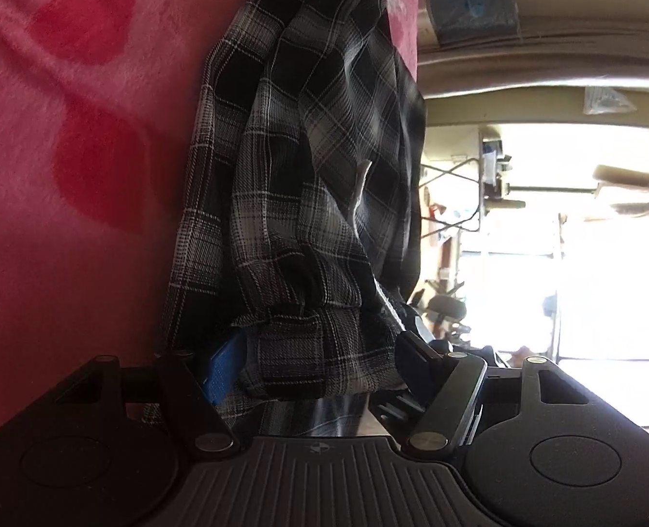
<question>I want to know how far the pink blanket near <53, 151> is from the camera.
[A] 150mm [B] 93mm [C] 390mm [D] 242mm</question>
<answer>B</answer>
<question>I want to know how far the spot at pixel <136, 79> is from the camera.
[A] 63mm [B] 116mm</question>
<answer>B</answer>
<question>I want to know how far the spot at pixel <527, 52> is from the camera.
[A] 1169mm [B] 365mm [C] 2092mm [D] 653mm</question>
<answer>A</answer>
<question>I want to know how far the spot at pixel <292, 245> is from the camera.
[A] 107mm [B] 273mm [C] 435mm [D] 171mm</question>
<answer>D</answer>
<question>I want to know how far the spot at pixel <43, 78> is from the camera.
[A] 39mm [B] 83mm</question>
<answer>B</answer>
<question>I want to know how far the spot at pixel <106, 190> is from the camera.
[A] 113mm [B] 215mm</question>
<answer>A</answer>
